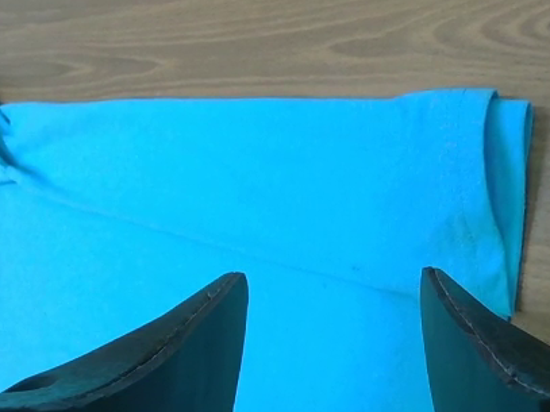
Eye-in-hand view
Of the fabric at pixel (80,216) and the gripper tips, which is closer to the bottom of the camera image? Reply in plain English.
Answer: The gripper tips are closer to the bottom edge than the fabric at pixel (80,216).
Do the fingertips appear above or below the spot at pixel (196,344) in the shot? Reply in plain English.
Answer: In the shot, the fingertips are above the spot at pixel (196,344).
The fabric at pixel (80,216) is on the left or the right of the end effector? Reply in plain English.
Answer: Aligning the TCP with the fabric requires a shift to the left.
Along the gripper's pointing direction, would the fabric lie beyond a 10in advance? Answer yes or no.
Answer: No.
